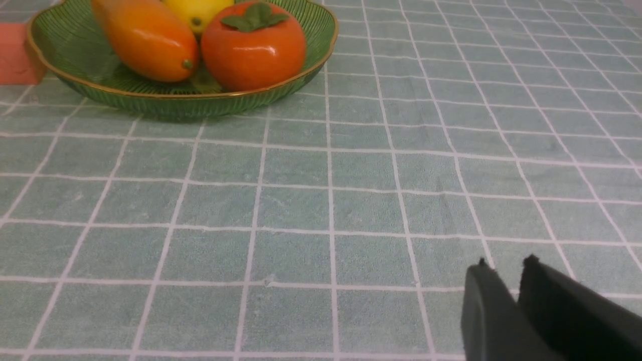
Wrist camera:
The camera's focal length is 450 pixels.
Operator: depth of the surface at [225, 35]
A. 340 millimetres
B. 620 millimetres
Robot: A.
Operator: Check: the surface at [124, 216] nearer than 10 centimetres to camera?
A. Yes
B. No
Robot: B.
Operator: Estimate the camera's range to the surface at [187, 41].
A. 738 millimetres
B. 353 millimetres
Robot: B.
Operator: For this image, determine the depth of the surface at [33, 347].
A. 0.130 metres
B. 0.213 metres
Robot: B.
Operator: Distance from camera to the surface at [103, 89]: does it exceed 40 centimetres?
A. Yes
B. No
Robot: B.
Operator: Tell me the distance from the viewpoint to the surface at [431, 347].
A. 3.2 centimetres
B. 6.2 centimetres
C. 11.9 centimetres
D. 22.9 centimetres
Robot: D.
